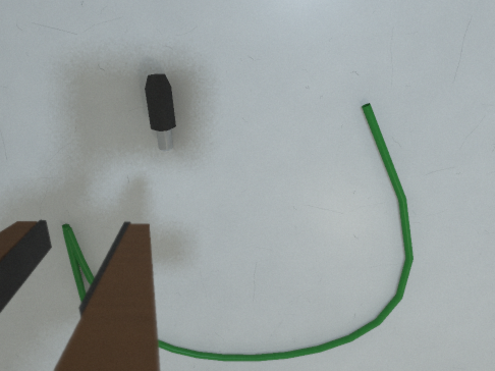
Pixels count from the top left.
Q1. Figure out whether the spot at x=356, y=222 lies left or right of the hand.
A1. right

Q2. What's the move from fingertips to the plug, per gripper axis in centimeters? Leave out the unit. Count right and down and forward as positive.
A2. (0.3, -1.2, 10.9)

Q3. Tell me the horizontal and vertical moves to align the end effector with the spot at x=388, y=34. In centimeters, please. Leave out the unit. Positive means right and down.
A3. (12.9, -5.1)

